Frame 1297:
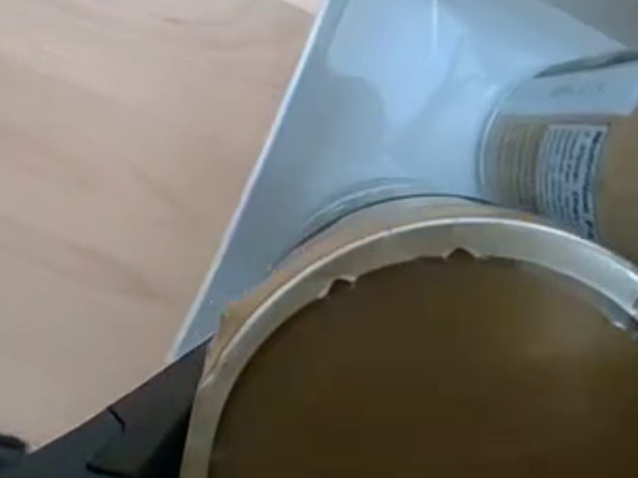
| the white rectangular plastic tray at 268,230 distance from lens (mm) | 206 |
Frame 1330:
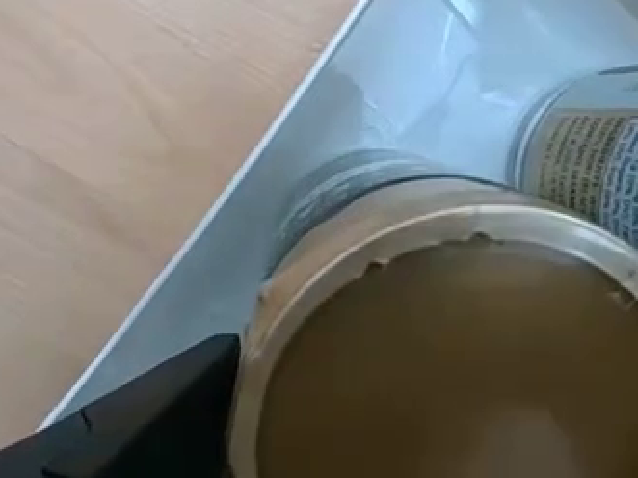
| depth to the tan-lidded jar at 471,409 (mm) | 76 |
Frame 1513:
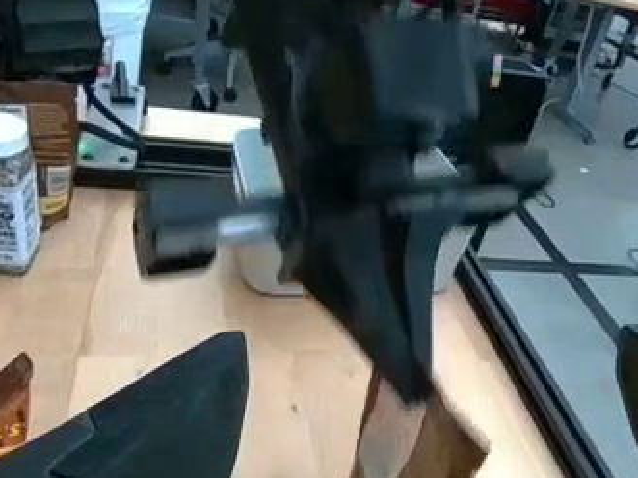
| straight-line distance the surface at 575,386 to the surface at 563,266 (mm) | 648 |
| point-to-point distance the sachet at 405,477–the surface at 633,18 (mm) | 3768 |
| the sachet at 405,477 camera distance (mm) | 237 |
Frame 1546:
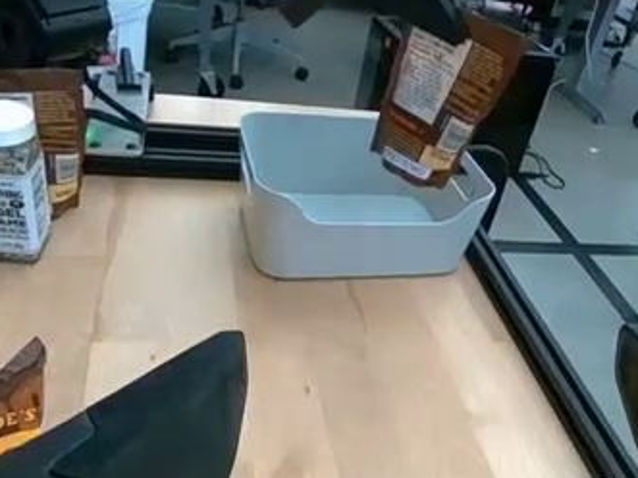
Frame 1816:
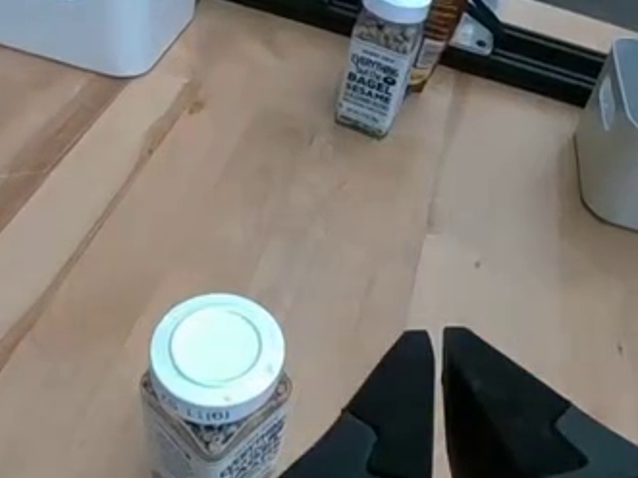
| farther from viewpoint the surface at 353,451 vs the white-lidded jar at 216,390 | white-lidded jar at 216,390 |
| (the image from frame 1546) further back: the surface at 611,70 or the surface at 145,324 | surface at 611,70 |
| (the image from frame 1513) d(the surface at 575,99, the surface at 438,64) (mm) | 3765 |
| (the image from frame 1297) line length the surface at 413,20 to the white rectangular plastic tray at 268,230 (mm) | 81 |
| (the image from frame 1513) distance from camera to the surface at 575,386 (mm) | 1706 |
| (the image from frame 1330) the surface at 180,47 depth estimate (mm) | 174 |
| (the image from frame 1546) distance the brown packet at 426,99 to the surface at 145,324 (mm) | 249 |
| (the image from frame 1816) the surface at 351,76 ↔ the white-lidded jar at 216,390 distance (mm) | 293 |
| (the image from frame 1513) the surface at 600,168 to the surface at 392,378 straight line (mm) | 3225 |
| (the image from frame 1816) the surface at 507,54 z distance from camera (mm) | 548 |
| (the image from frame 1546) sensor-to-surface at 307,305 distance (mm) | 471 |
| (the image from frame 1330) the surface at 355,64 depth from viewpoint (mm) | 176 |
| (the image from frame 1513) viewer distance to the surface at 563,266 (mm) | 2243 |
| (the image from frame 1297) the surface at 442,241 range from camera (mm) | 66 |
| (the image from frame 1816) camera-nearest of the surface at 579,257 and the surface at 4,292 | surface at 4,292 |
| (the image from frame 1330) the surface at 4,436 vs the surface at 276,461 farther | surface at 4,436 |
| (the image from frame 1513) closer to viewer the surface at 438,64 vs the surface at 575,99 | surface at 438,64 |
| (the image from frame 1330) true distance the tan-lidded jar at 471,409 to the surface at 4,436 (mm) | 167 |
